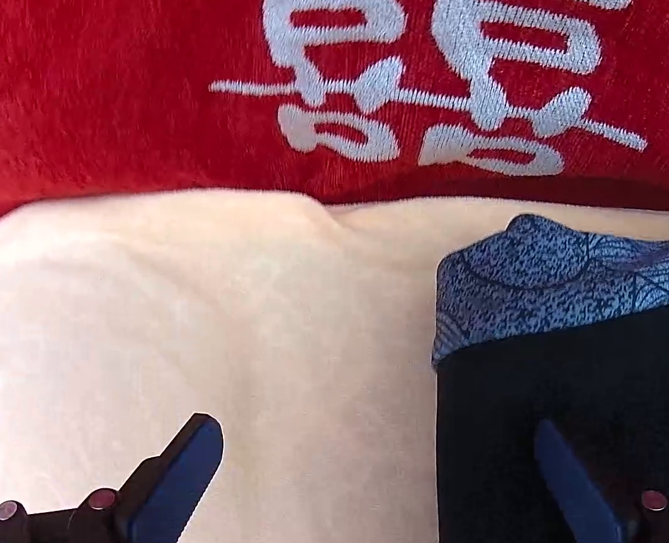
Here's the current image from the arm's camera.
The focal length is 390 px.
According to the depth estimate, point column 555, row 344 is 10.4 cm from the camera.
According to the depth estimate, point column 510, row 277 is 11.8 cm from the camera.
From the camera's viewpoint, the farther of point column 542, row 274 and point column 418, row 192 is point column 418, row 192.
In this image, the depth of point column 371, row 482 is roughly 15.9 cm.
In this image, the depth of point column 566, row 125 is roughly 13.0 cm.
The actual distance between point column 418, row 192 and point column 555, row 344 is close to 11.1 cm.
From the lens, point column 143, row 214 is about 22.3 cm away.
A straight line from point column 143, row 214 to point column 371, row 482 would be 20.2 cm long.
